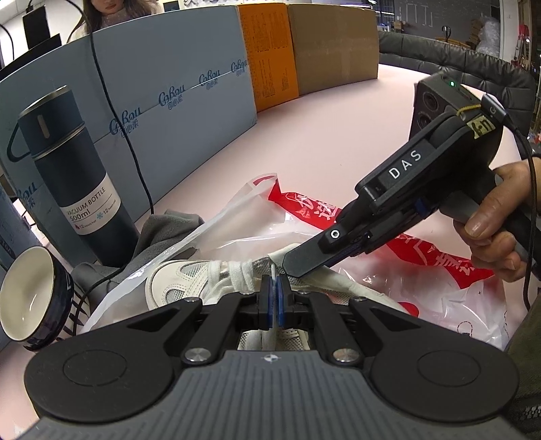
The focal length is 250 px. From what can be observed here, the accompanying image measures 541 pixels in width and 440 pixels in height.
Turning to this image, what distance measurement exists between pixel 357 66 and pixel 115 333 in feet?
3.087

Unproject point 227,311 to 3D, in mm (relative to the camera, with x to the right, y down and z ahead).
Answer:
(-16, 33, 89)

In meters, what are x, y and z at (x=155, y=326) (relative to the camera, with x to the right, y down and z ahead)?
(-0.041, 0.037, 0.078)

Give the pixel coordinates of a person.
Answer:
[111,10]

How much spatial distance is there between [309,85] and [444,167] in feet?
2.146

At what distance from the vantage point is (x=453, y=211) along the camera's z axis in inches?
5.58

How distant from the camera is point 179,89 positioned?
33.8 cm

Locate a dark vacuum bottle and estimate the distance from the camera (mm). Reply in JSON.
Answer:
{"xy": [68, 176], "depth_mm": 176}

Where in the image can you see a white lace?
[272, 270]

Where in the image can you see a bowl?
(30, 298)

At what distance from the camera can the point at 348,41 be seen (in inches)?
25.38

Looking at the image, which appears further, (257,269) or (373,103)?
(373,103)

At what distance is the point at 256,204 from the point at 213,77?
26.1 centimetres

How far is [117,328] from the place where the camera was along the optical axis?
0.211 ft

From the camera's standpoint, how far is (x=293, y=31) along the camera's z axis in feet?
1.751

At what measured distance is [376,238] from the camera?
0.605 feet

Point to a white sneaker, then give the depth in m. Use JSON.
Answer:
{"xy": [179, 284], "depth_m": 0.193}

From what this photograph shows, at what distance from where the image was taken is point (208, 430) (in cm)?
3.5

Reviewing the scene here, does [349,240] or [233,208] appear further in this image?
[233,208]

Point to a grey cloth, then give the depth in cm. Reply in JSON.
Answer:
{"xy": [162, 229], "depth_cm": 25.1}

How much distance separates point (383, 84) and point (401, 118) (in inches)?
13.87

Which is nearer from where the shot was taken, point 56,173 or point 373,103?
point 56,173

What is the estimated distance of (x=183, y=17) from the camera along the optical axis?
11.20 inches
